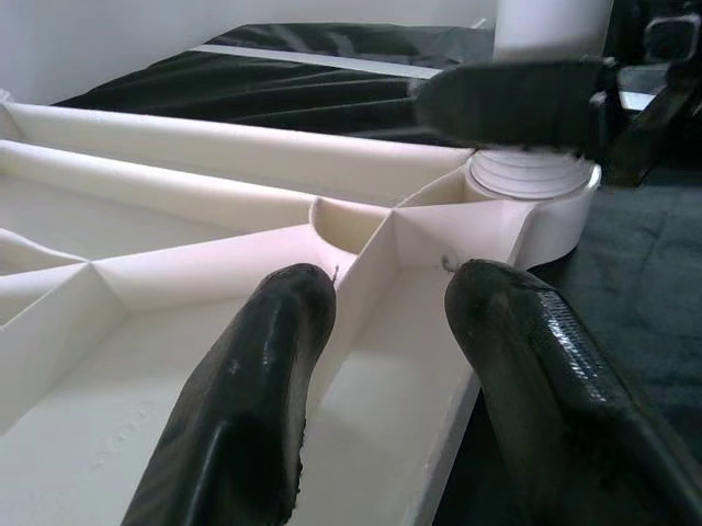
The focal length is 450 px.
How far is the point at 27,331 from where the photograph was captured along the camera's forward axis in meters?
0.171

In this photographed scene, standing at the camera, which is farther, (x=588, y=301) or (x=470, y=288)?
(x=588, y=301)

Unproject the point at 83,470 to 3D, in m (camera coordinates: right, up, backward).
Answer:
(-0.091, -0.070, -0.147)

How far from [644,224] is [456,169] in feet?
0.339

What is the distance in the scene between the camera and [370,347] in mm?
164

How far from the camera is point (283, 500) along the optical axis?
0.063 metres

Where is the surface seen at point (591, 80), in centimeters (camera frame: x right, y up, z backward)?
(7.3, 5.7, -13.6)

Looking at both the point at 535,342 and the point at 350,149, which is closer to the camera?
the point at 535,342

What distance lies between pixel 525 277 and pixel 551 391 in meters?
0.025

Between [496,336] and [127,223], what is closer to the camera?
[496,336]

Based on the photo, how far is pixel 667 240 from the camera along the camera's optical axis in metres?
0.216

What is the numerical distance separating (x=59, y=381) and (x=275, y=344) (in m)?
0.163

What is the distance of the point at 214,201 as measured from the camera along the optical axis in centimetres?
24.7

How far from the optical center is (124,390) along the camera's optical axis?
6.81 inches

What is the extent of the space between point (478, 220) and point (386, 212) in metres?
0.048

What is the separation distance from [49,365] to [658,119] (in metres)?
0.239

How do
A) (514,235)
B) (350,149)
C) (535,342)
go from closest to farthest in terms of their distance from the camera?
(535,342)
(514,235)
(350,149)

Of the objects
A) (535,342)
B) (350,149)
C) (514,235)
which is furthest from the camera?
(350,149)

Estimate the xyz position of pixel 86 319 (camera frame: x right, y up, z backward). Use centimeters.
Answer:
(-11.7, -2.4, -19.0)

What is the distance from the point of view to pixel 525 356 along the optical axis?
0.067 m

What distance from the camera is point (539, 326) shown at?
0.219ft

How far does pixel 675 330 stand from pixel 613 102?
3.93 inches

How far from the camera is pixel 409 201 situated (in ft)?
0.663
